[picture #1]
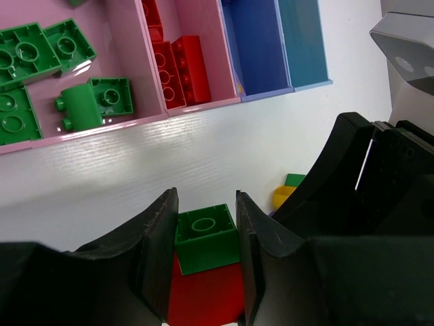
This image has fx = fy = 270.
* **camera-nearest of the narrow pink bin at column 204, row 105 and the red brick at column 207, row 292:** The red brick.
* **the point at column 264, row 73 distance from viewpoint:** 30.5cm.
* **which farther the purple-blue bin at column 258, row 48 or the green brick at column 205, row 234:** The purple-blue bin.
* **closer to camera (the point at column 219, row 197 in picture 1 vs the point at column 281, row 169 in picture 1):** The point at column 219, row 197 in picture 1.
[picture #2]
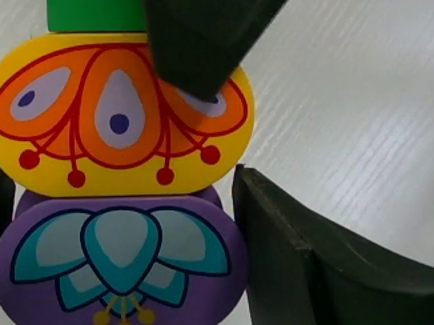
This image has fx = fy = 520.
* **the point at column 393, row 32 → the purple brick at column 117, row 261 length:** 22.2cm.
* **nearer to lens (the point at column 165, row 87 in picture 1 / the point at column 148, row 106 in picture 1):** The point at column 148, row 106 in picture 1.
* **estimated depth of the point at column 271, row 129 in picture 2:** 27.6cm.
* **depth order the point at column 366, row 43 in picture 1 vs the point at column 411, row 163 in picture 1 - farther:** The point at column 366, row 43 in picture 1.
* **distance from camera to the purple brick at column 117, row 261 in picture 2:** 12.1cm.
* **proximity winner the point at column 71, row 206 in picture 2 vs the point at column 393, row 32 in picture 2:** The point at column 71, row 206 in picture 2.
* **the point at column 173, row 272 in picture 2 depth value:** 12.2cm.
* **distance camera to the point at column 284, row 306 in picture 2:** 10.4cm.
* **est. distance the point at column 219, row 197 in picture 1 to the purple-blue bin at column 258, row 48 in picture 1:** 17.9cm.
